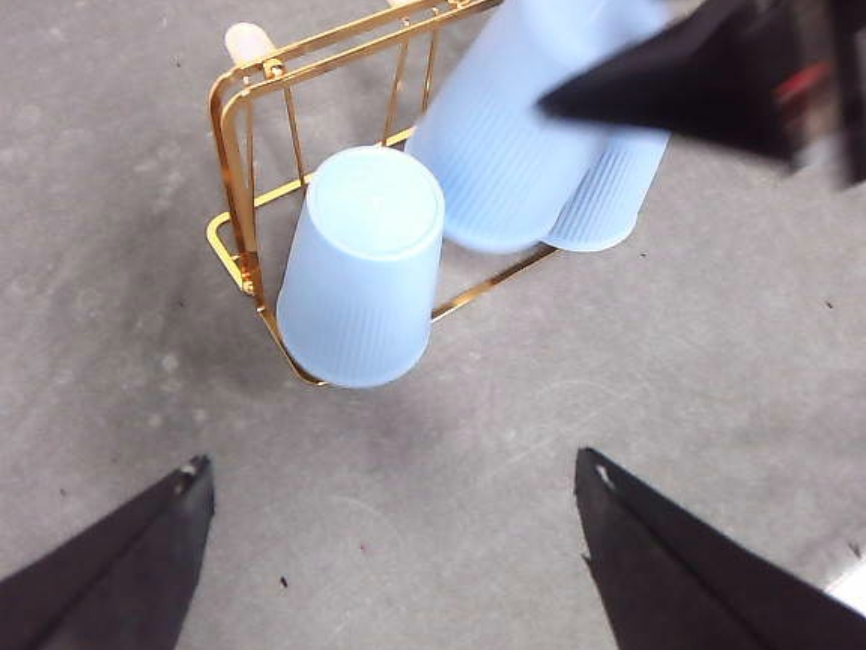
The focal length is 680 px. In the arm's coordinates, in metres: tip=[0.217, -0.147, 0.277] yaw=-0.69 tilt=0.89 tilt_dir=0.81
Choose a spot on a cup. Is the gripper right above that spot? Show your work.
Cup: pixel (357, 297)
Going straight down, the gripper lands at: (355, 624)
Error right in the image ~ -0.008 m
Error up in the image ~ 0.091 m
Image right, in the arm's axes = (cos(yaw), sin(yaw)) = (cos(-0.69), sin(-0.69)) = (0.771, -0.637)
Image up, in the arm's axes = (-sin(yaw), cos(yaw)) = (0.637, 0.771)
Move = error right * image right + error up * image up = -0.008 * (0.771, -0.637) + 0.091 * (0.637, 0.771) = (0.052, 0.075) m
New position = tip + move = (0.217, -0.147) + (0.052, 0.075) = (0.269, -0.072) m
Length of the move = sqrt(0.052**2 + 0.075**2) = 0.091 m
Lined up (within 0.02 m)? 0.091 >= 0.02, so no
